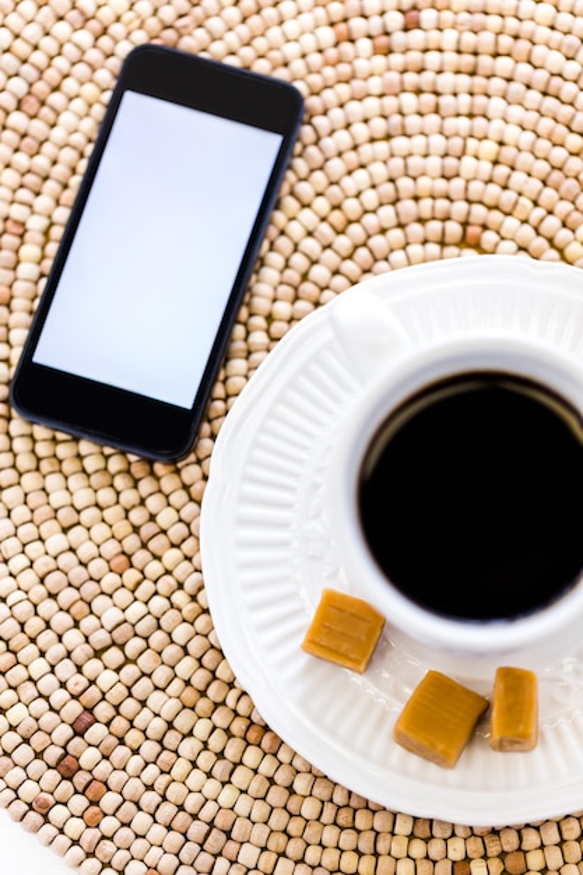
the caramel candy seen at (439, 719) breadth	2 centimetres
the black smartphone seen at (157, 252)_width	6 centimetres
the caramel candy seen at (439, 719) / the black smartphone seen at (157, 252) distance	18 centimetres
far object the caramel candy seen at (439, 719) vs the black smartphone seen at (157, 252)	the black smartphone
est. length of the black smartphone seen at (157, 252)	13 centimetres
